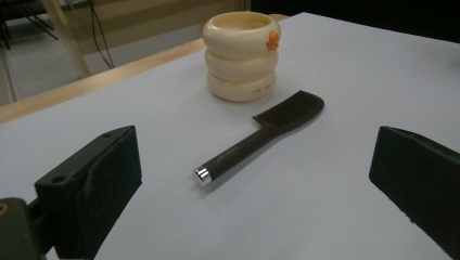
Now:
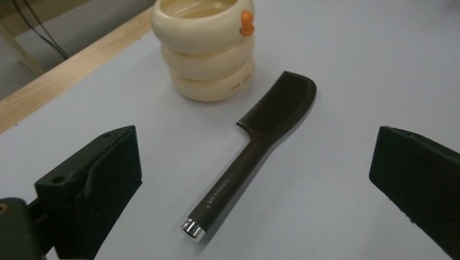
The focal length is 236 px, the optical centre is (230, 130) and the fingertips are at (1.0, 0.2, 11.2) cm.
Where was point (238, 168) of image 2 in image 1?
[248, 142]
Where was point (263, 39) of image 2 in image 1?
[286, 67]
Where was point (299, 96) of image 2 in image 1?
[309, 106]
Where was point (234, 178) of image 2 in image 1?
[243, 148]
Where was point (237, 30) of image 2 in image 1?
[264, 44]
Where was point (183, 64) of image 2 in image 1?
[220, 64]
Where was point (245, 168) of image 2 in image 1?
[253, 143]
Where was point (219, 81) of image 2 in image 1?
[245, 85]
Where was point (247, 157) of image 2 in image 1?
[257, 137]
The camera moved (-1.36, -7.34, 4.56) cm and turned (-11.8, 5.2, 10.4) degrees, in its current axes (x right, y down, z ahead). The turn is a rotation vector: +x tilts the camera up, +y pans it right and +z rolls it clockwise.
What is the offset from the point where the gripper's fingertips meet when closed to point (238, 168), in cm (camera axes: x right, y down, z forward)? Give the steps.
Match in image 1: (248, 142)
Lens distortion: small
With the camera's turn undone = (248, 142) rotated by (11.8, -5.2, -10.4) degrees = (224, 92)
Parallax in y = 92 - 168 = -76 px
Pixels from centre = 92 - 130 = -38 px
Depth = (focal length · move down - pixels from centre · move ahead) / parallax = (236 · (-7.34) - (-38) · 4.56) / (-76) = (-1732.24 - (-173.28)) / (-76) = -1558.96 / (-76) = 20.5 cm
Right of the camera = (x - centre x) · depth / focal length = (238 - 230) · 20.5 / 236 = 0.7 cm
Down from the camera = (y - centre y) · depth / focal length = (168 - 130) · 20.5 / 236 = 3.3 cm
From the fingertips = (right, down, depth) - fingertips = (0.7, 3.3, 20.5) - (1.0, 0.2, 11.2) = (-0.3, 3.1, 9.3) cm
If I closed now, would that point be between the fingertips? no
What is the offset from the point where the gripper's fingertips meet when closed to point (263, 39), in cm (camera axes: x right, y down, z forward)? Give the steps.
Match in image 1: (286, 67)
Lens distortion: small
With the camera's turn undone = (286, 67) rotated by (11.8, -5.2, -10.4) degrees = (250, 5)
Parallax in y = 5 - 39 = -34 px
Pixels from centre = 5 - 130 = -125 px
Depth = (focal length · move down - pixels from centre · move ahead) / parallax = (236 · (-7.34) - (-125) · 4.56) / (-34) = (-1732.24 - (-570)) / (-34) = -1162.24 / (-34) = 34.2 cm
Right of the camera = (x - centre x) · depth / focal length = (263 - 230) · 34.2 / 236 = 4.8 cm
Down from the camera = (y - centre y) · depth / focal length = (39 - 130) · 34.2 / 236 = -13.2 cm
From the fingertips = (right, down, depth) - fingertips = (4.8, -13.2, 34.2) - (1.0, 0.2, 11.2) = (3.8, -13.4, 23.0) cm
If I closed now, would that point be between the fingertips? no
